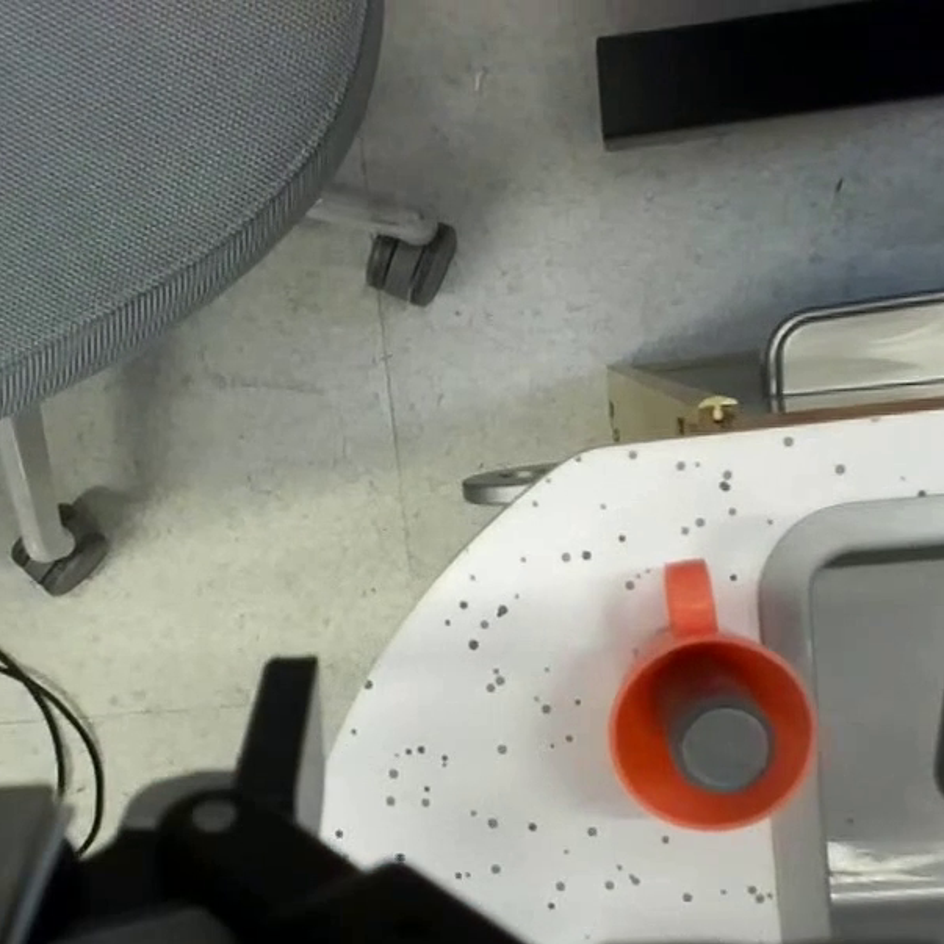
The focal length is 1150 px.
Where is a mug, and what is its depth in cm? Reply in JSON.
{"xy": [644, 752], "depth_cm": 32.4}
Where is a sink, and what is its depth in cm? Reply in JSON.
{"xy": [921, 675], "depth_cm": 41.5}
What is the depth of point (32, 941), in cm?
9.5
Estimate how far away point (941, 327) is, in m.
0.45
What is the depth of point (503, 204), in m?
0.87
